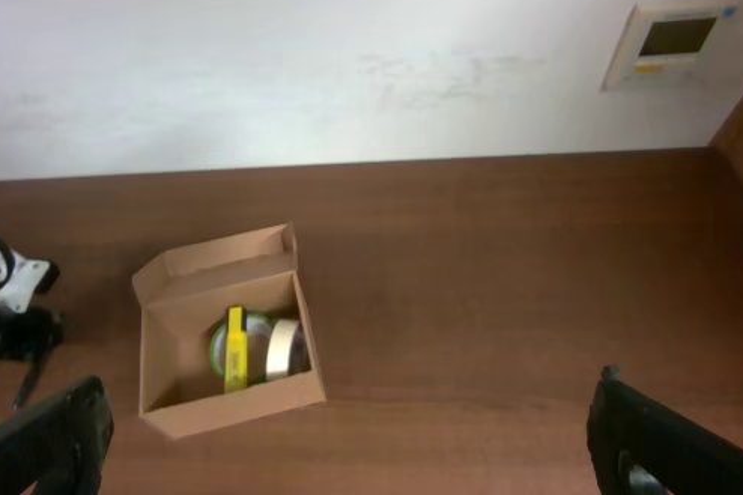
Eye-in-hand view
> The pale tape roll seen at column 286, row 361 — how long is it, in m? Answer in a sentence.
The real-world length of the pale tape roll seen at column 286, row 361 comes to approximately 0.064 metres.
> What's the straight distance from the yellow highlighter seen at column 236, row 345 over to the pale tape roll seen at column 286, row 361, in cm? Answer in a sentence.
Measured in 3D, the distance from the yellow highlighter seen at column 236, row 345 to the pale tape roll seen at column 286, row 361 is 7.2 centimetres.
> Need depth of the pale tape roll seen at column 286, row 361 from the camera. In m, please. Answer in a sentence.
The camera sees the pale tape roll seen at column 286, row 361 at a depth of 0.555 metres.
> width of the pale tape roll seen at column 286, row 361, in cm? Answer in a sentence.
The pale tape roll seen at column 286, row 361 is approximately 4.6 centimetres in width.
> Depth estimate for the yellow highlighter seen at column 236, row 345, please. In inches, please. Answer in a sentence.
From the viewpoint of this photo, the yellow highlighter seen at column 236, row 345 is 23.1 inches away.
